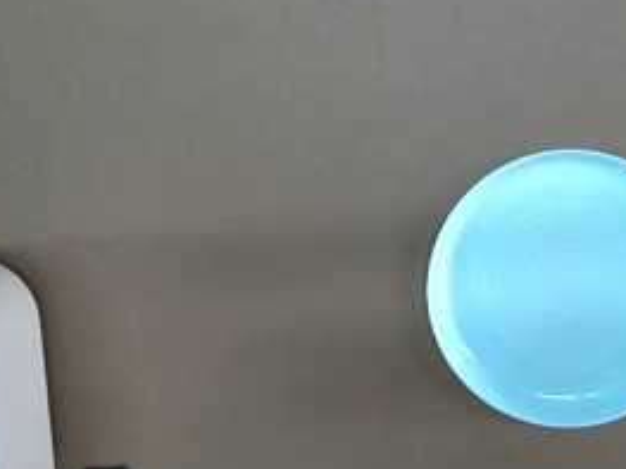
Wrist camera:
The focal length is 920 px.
- depth from camera for the point at (362, 415)
(in inches) Format: JSON
- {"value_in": 25.1}
- depth from camera for the point at (215, 279)
(in inches) Format: JSON
- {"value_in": 25.2}
- depth from camera for the point at (593, 217)
(in inches) Format: JSON
- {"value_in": 23.0}
- depth from camera for the point at (386, 184)
(in inches) Format: JSON
- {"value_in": 24.0}
